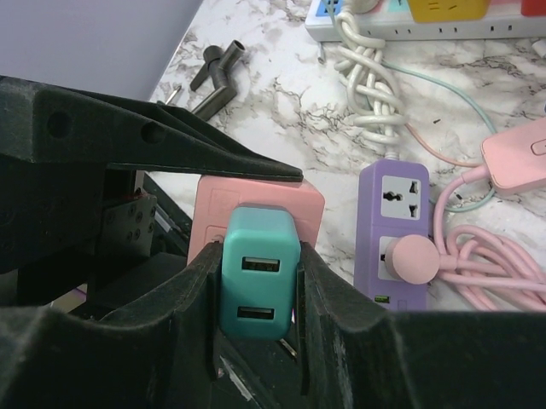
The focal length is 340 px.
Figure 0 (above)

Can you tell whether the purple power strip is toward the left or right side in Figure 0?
Right
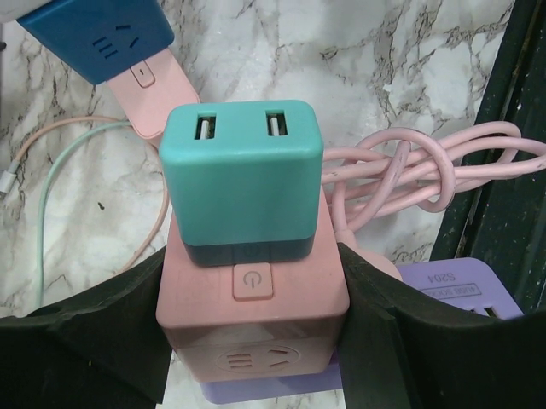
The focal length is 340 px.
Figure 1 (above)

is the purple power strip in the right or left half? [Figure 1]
Right
